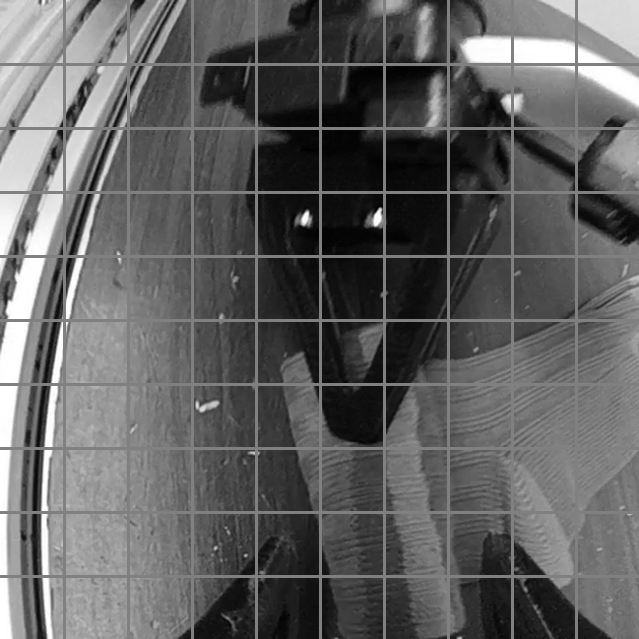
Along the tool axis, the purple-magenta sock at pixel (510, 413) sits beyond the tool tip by 0.078 m.
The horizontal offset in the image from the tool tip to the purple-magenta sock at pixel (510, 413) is 0.048 m to the right.
